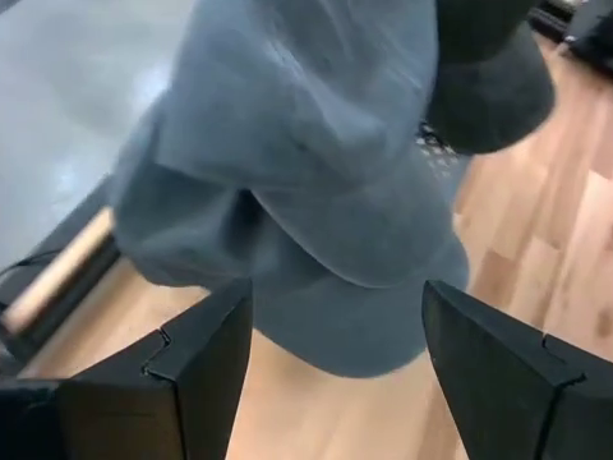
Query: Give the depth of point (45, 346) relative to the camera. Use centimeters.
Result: 36 cm
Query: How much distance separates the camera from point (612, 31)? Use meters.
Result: 0.61 m
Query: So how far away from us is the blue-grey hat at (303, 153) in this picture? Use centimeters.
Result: 19 cm
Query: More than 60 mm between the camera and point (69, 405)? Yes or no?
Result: No
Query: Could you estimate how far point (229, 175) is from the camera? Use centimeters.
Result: 20 cm
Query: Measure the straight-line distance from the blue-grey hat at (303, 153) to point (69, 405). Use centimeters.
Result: 17 cm
